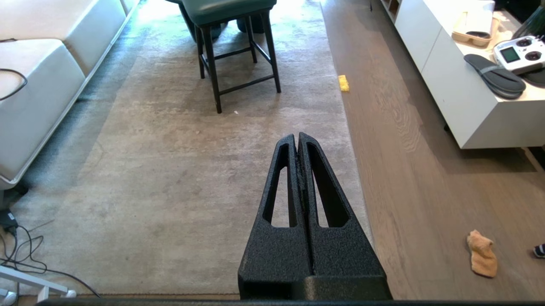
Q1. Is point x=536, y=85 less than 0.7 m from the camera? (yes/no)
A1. No.

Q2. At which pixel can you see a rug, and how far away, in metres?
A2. x=179, y=178, 1.38 m

